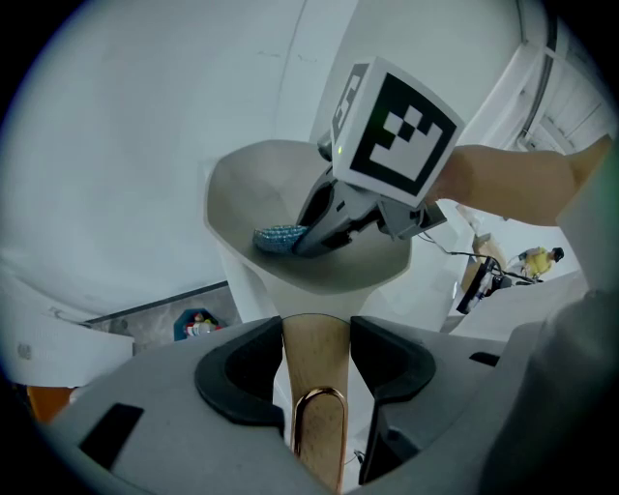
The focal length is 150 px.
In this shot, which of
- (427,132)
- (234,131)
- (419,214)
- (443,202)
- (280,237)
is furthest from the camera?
(443,202)

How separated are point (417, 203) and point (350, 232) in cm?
6.4

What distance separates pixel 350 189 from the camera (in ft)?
0.338

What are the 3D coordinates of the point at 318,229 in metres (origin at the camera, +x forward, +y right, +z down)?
(0.140, 0.005, -0.017)

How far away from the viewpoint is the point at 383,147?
0.200 ft

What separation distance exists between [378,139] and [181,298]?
1170 mm

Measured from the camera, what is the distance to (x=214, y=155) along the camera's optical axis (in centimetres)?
25.1

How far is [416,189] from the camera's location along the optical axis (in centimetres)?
7.6

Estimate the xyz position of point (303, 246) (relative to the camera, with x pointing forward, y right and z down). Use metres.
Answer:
(0.162, -0.011, -0.001)

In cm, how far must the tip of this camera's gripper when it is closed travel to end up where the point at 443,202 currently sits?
83.1

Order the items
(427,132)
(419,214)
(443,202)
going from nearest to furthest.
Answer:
(427,132), (419,214), (443,202)

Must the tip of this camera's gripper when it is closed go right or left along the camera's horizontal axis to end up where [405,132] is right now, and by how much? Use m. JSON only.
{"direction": "right", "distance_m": 0.038}

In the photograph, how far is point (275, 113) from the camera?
237 millimetres

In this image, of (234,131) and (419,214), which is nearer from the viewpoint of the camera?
(419,214)

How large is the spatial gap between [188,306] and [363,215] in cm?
114.8

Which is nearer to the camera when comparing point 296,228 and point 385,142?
point 385,142

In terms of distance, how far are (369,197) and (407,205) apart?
0.027m

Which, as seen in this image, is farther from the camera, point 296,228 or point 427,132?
point 296,228

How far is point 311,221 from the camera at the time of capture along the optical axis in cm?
18.7

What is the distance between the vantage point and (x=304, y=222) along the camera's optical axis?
0.186 metres

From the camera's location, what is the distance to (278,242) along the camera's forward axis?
0.158 m

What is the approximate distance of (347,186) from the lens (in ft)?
0.346

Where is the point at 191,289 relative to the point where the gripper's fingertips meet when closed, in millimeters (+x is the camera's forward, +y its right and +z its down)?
(593, -733, 202)

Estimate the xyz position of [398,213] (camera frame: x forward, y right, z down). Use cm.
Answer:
(9.7, 6.3, -2.5)

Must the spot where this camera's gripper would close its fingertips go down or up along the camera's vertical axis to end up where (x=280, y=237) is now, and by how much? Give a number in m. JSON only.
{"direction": "up", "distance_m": 0.064}

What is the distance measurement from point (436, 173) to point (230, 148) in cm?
36.0

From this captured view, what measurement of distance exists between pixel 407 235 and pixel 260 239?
6.53 inches
